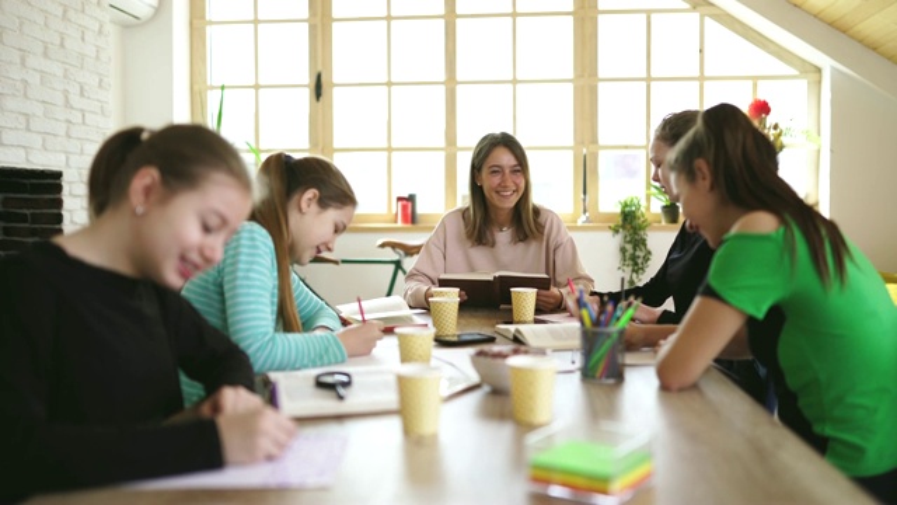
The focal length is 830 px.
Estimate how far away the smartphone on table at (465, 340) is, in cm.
191.9
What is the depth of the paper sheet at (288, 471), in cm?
92.1
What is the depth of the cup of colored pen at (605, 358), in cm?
147.8
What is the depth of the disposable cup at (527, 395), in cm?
120.2
